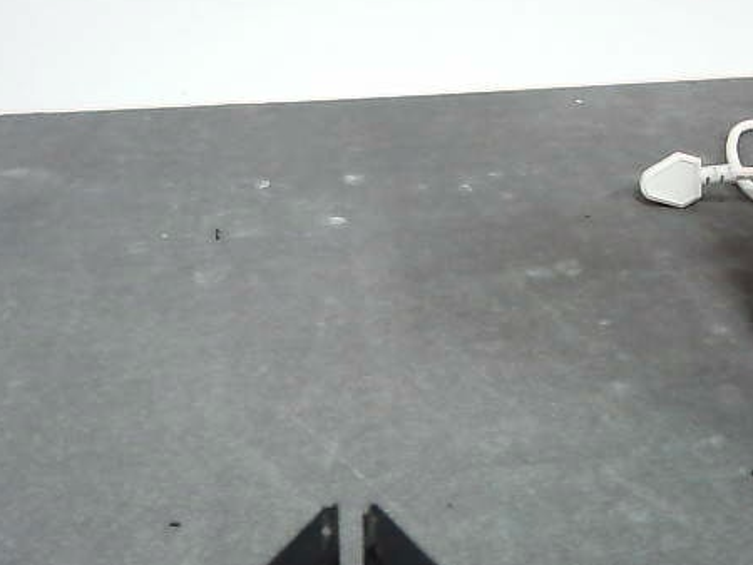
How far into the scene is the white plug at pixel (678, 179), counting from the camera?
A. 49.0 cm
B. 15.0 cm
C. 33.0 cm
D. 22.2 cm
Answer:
A.
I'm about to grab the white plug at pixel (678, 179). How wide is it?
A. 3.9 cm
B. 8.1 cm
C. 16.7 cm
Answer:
A.
